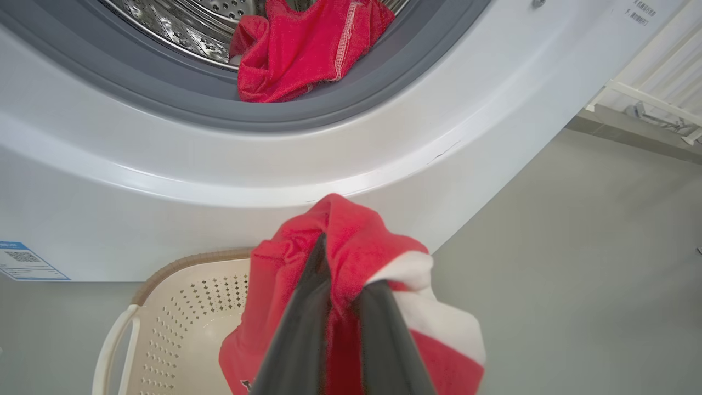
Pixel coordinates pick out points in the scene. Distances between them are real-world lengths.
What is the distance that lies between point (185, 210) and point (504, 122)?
0.306m

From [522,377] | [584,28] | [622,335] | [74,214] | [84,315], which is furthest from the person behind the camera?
[622,335]

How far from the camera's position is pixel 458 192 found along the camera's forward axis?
30.4cm

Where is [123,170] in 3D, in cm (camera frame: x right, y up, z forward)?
(-19.2, 1.7, 22.3)

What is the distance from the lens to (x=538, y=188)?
32.03 inches

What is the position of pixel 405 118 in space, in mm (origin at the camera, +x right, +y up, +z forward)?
(48, 63, 234)

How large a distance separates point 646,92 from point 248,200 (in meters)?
1.774

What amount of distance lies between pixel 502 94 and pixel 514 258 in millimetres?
525

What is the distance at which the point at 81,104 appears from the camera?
0.181 metres

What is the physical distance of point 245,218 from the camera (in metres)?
0.288

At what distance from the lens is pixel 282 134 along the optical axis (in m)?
0.232

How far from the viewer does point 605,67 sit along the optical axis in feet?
0.641

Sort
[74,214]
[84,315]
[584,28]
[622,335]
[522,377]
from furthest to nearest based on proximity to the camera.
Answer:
1. [622,335]
2. [522,377]
3. [84,315]
4. [74,214]
5. [584,28]

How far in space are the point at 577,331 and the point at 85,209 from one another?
825mm

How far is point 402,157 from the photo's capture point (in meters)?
0.260

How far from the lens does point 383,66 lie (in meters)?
0.192

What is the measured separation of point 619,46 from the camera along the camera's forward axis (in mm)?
182

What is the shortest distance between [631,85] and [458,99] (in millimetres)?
1573

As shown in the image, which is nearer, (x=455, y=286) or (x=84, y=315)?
(x=84, y=315)

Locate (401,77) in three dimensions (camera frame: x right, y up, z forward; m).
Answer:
(0.039, 0.085, 0.202)

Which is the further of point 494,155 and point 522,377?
point 522,377

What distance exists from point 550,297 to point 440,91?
59.8 centimetres
